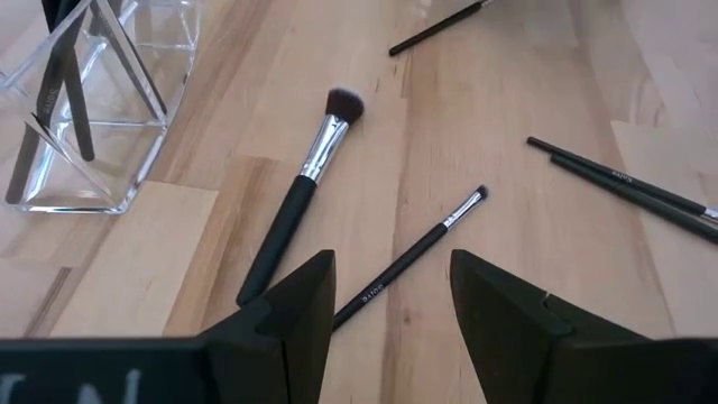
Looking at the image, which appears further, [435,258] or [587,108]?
[587,108]

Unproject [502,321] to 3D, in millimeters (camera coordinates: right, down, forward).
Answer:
(29, 24, 74)

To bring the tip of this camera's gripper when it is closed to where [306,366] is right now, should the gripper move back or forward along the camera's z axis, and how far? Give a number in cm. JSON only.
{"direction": "back", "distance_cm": 3.6}

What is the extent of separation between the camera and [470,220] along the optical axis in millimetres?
192

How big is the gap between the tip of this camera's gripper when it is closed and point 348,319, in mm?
60

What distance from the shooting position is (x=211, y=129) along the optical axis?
0.679 ft

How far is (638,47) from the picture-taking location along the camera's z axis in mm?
292

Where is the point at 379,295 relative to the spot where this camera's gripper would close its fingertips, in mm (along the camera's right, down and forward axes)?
(-2, 22, 56)

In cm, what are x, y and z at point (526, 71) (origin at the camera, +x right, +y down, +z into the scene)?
(11.9, -9.8, 26.2)

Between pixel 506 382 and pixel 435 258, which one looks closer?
pixel 506 382

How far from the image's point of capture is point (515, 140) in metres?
0.224

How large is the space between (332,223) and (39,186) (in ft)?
0.478

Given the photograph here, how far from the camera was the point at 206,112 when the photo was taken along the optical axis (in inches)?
8.40

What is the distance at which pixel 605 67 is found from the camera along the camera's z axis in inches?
10.74

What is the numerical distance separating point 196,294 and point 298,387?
108 mm

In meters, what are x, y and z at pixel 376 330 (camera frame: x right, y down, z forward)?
(0.006, 0.054, 0.157)

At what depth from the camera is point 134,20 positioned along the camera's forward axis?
0.246m

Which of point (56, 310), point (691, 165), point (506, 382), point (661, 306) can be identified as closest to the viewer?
point (506, 382)

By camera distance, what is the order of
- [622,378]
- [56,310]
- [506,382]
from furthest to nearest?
[56,310], [506,382], [622,378]

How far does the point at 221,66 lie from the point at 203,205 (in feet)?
0.347

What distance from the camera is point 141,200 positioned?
179mm

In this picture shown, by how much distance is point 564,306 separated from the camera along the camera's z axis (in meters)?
0.069

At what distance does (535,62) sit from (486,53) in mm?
37

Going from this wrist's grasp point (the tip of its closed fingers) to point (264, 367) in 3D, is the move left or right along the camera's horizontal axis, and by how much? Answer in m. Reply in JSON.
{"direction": "left", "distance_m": 0.024}

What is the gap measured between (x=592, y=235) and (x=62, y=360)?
220 mm

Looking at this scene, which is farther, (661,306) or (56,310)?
(661,306)

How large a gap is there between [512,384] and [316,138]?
0.160 metres
